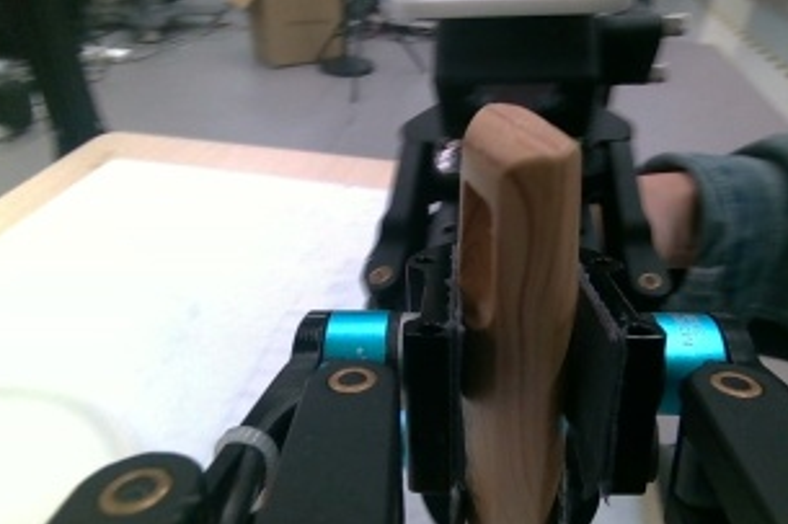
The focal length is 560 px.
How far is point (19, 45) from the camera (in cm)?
114.3
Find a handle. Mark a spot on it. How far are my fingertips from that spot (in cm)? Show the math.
Where the fingertips would meet: at (502, 302), depth ≈ 11.4 cm
Handle: at (520, 156), depth ≈ 7.0 cm
Forward = object depth - fingertip depth = 7.0 - 11.4 = -4.4 cm
Right of the fingertips ≈ -0.1 cm
Down from the fingertips ≈ -2.1 cm
Total distance = √(forward² + right² + down²) = √((-4.4)² + (-0.1)² + (-2.1)²) = 4.9 cm
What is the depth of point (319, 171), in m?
0.591
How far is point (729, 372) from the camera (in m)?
0.074
